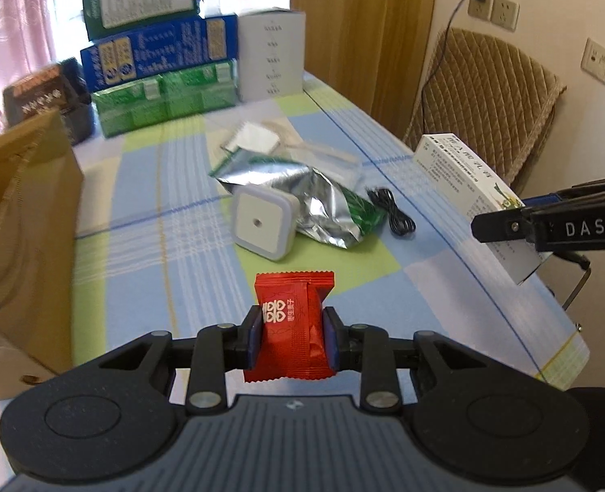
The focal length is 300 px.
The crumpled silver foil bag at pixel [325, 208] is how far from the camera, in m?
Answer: 0.303 m
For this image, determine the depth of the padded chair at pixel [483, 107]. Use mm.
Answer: 644 mm
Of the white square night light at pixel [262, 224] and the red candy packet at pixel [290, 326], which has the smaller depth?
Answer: The red candy packet
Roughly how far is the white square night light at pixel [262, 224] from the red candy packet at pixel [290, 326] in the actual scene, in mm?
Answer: 167 mm
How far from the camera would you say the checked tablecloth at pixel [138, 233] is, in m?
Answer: 0.311 m
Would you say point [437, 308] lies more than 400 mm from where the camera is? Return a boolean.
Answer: False
